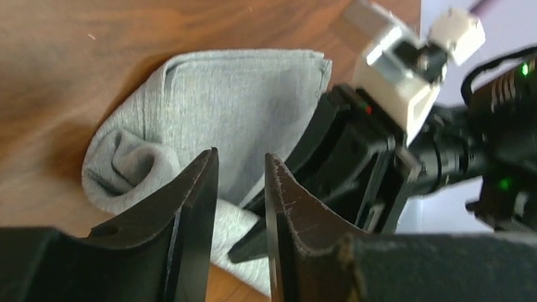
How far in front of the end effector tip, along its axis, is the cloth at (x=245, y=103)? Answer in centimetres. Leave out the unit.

9.9

